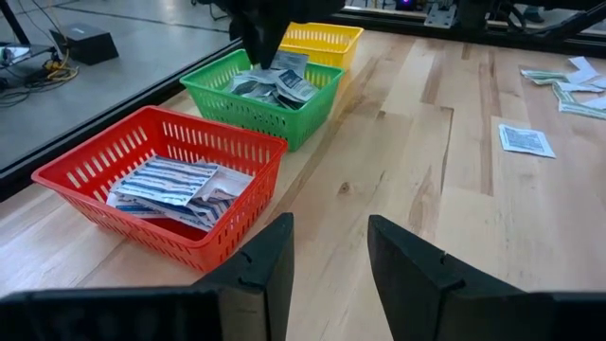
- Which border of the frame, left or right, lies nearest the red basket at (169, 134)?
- Left.
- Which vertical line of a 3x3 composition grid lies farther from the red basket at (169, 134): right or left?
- Right.
